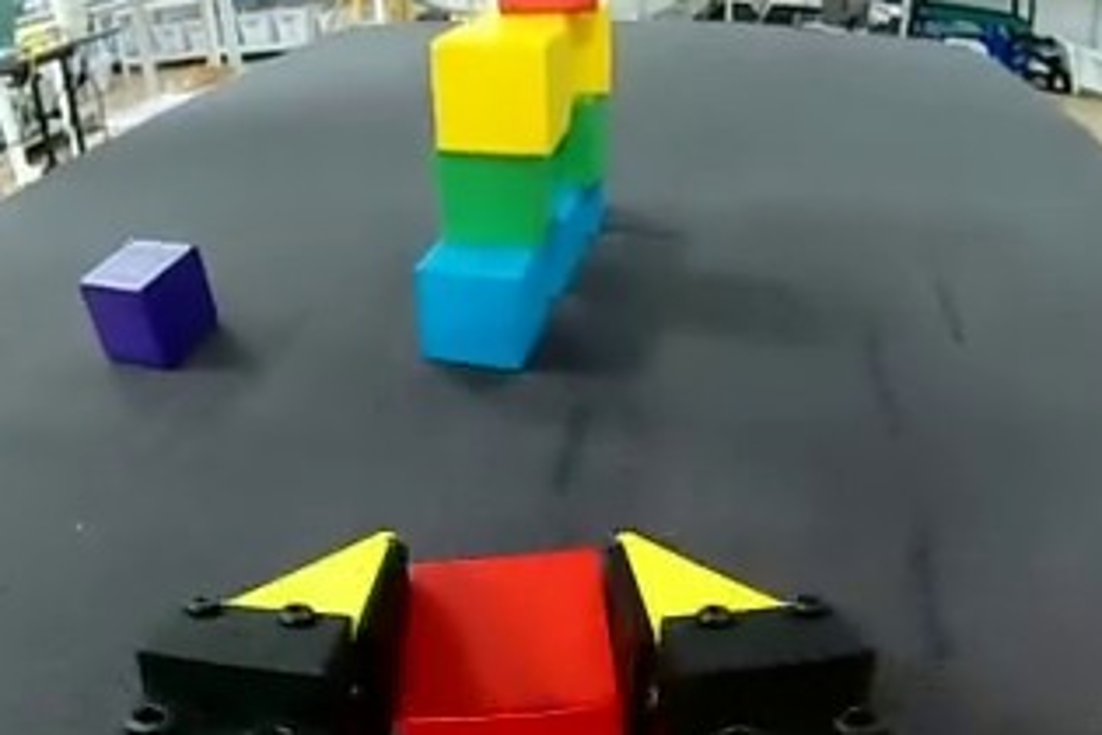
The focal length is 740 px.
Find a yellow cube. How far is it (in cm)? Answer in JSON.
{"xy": [498, 71], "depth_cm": 17.8}
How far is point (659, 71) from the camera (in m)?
0.51
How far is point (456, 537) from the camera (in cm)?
15.3
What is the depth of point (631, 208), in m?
0.30
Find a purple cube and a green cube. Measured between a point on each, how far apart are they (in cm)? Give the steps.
Purple cube: at (148, 299), depth ~ 20.1 cm
Green cube: at (491, 194), depth ~ 20.1 cm
Difference across the image ~ 10.7 cm
Depth difference = 20.1 - 20.1 = 0.0 cm
Straight-line distance = sqrt(difference across the image**2 + depth difference**2) = sqrt(10.7**2 + 0.0**2) = 10.7 cm
